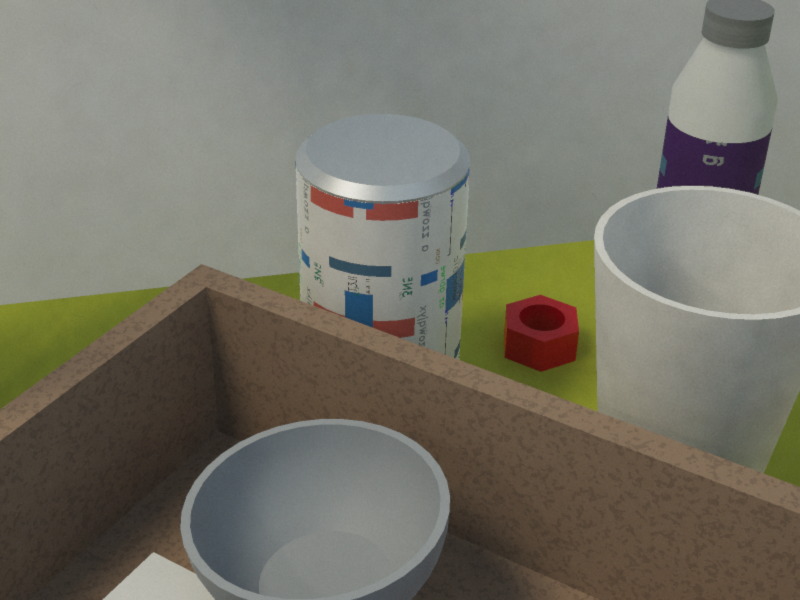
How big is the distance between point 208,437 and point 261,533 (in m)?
0.091

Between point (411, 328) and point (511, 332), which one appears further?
point (511, 332)

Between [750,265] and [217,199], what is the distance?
516 mm

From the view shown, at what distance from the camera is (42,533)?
429mm

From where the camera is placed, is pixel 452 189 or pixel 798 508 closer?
pixel 798 508

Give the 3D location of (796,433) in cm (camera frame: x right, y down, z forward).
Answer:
(16.7, 5.6, 52.0)

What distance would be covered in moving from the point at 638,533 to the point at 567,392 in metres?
0.133

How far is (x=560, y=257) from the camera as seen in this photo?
0.630 m

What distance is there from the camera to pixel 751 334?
404mm

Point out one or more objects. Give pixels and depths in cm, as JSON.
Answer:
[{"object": "bowl", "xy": [317, 515], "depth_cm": 43.0}, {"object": "can", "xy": [385, 226], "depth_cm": 44.5}]

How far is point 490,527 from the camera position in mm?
450

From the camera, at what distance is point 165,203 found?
0.904 metres

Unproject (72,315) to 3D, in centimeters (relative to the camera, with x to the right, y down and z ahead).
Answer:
(-15.4, 0.7, 58.1)

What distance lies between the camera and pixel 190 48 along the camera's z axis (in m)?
0.842

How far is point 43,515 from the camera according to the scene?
1.398 ft

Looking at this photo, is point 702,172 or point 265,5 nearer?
point 702,172

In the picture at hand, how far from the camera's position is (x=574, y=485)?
418 mm

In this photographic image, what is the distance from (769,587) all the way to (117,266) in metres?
0.636
